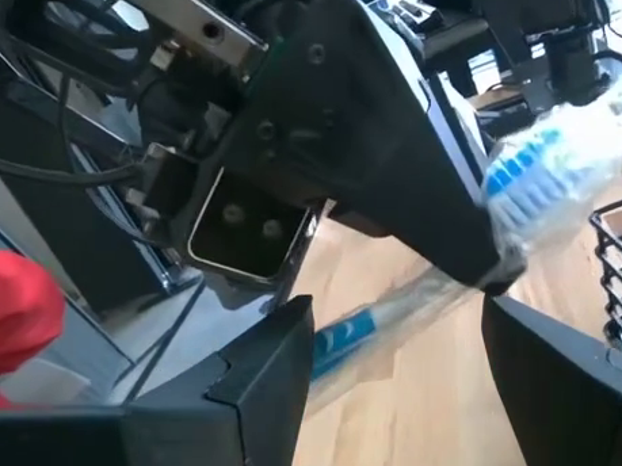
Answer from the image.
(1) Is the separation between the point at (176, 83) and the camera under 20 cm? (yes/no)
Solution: yes
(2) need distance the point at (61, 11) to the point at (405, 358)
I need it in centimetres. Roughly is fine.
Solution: Roughly 30 cm.
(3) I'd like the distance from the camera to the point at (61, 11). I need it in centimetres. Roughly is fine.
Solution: Somewhere near 12 cm.
